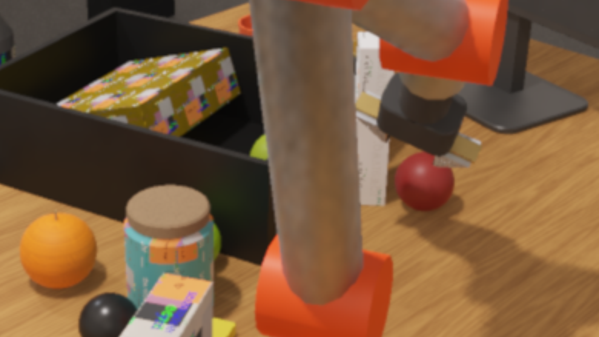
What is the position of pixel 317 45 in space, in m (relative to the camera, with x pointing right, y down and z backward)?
(0.011, -0.076, -0.673)

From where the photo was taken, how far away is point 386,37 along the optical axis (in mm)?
808

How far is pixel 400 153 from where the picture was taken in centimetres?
137.0

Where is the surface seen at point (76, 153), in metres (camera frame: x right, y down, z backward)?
(-0.246, -0.017, -1.189)

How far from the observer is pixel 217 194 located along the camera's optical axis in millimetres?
1120

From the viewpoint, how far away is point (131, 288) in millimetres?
1025

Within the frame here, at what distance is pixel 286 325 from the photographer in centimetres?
86.8

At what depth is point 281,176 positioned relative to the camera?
0.765 metres

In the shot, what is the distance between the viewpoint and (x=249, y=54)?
4.546 ft

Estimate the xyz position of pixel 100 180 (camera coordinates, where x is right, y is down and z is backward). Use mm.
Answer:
(-219, 14, -1189)

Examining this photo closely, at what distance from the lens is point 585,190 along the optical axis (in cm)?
130.0

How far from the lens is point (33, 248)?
104.9 cm
